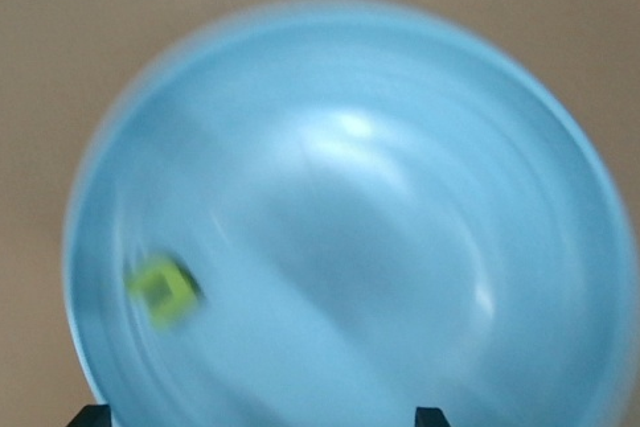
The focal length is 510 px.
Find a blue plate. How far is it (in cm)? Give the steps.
Location: (384, 230)
Opposite edges: (80, 355), (615, 190)
Span in the image = √((615 − 80)² + (355 − 190)²) = 560 px
Physical span ≈ 19.6 cm
Distance from the camera = focal length × physical span / span in the image = 510 × 19.6 / 560 = 17.9 cm
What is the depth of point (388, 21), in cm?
15.9
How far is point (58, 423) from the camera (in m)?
0.240
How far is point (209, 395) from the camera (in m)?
0.214
